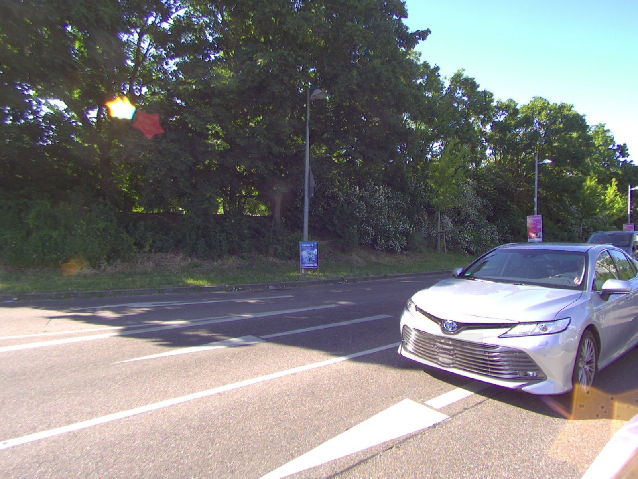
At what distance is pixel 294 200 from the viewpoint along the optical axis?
63.3 feet

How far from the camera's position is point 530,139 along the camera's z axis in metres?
26.9

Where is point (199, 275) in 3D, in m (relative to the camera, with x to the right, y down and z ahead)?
(-3.70, 1.08, 12.18)

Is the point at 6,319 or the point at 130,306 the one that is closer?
the point at 6,319

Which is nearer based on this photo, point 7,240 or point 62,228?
point 7,240

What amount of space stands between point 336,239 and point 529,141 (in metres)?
17.9

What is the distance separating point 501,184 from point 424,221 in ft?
27.8

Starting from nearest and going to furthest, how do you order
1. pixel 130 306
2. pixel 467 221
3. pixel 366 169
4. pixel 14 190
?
pixel 130 306 < pixel 14 190 < pixel 366 169 < pixel 467 221

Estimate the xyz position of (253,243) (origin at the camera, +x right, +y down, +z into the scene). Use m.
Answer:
(-2.75, 0.16, 16.49)

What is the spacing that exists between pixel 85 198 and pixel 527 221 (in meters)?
28.2

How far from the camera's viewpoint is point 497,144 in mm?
28358

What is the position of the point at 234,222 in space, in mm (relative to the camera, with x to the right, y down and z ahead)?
(-3336, -637, 15591)

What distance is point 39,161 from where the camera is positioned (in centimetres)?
1440

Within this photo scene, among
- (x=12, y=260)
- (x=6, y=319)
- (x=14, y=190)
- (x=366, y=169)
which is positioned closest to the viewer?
(x=6, y=319)

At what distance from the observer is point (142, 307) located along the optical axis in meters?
8.23

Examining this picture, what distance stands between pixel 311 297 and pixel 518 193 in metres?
25.8

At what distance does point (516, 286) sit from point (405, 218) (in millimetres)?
18123

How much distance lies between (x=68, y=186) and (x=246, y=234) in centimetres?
667

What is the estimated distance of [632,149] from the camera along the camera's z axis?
49474 mm

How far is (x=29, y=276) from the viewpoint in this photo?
10.7 metres

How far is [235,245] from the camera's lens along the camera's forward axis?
15137 mm

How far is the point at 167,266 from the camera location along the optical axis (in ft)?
42.6

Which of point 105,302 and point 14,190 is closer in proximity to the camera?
point 105,302
